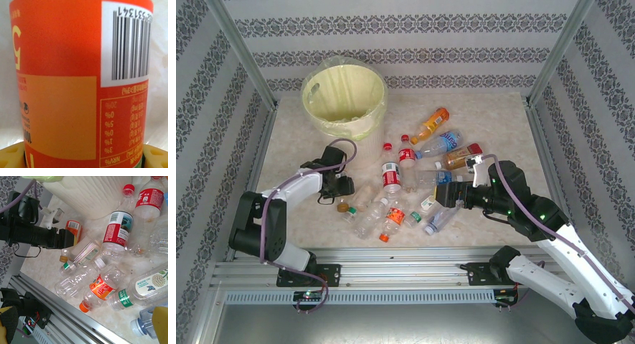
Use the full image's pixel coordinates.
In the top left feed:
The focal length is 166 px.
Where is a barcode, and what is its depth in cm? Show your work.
Pixel: (130, 47)
Endpoints: (125, 84), (127, 4)
Apparent span = sqrt((127 - 125)**2 + (84 - 4)**2) = 80 px
True span ~ 2.5 cm
Depth = focal length * true span / apparent span = 166 * 2.5 / 80 = 5.2 cm
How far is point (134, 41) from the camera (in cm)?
5.6
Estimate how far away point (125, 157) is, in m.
0.062
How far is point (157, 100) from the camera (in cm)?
11.7
